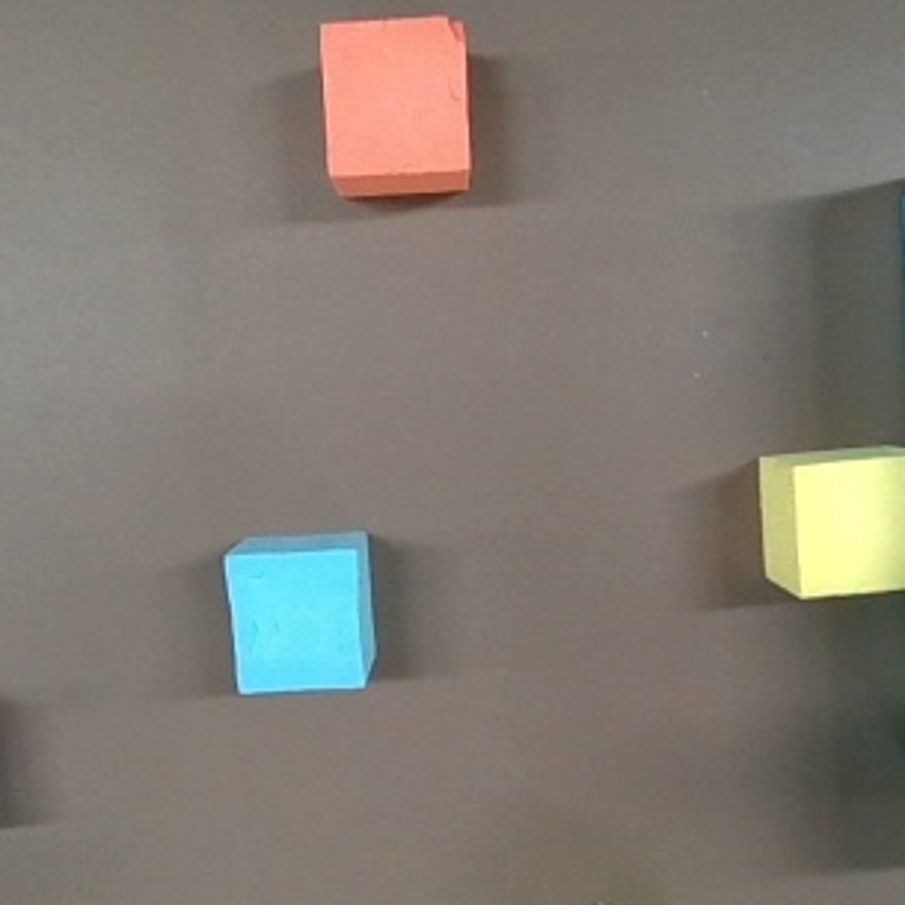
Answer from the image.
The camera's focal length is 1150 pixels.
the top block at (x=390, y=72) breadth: 0.059 metres.
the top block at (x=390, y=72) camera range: 0.472 metres.
